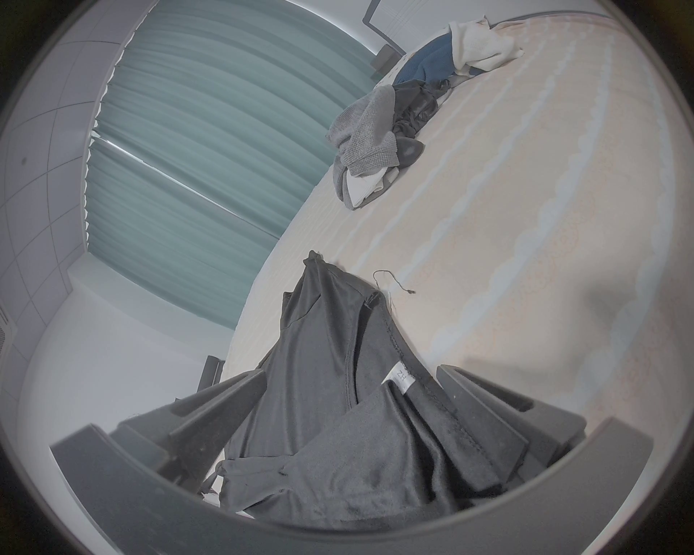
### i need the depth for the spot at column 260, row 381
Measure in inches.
~3.3 inches

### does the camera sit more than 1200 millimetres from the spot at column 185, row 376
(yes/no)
yes

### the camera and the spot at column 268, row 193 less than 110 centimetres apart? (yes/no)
no

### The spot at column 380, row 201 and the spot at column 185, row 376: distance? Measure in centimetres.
~271.3 centimetres

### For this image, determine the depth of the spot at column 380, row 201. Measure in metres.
~0.284 metres

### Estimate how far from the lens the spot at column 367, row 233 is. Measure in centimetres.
~26.8 centimetres

